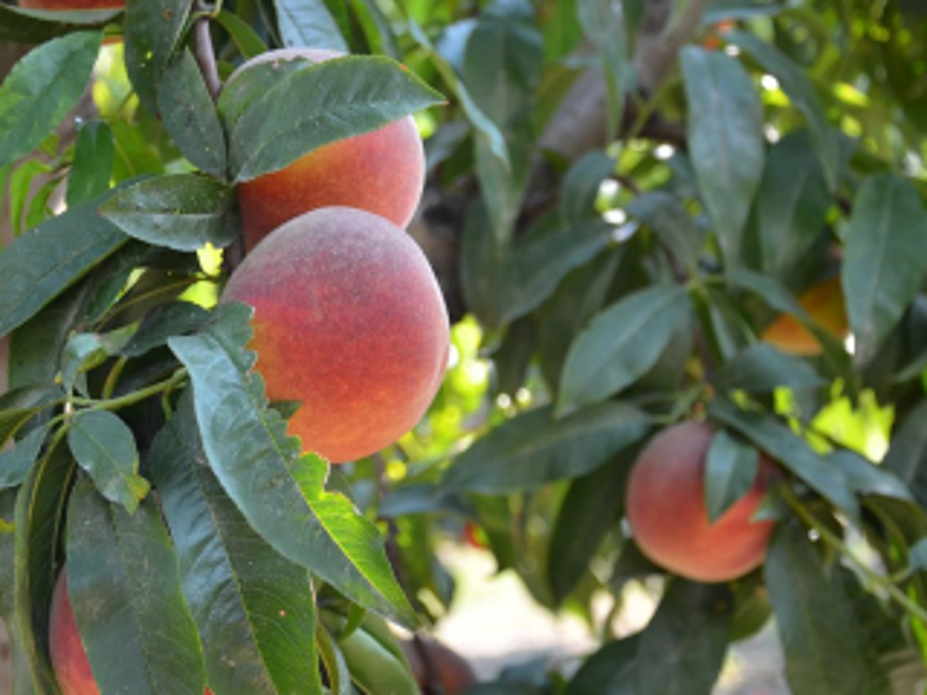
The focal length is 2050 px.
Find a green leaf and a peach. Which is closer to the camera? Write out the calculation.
Green leaf: pixel (279, 470), depth: about 57.6 cm
Peach: pixel (346, 328), depth: about 64.5 cm
Depths: 57.6 < 64.5
Closer: green leaf
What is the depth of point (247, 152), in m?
0.682
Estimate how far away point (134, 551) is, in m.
0.613
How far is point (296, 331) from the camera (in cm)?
64.2
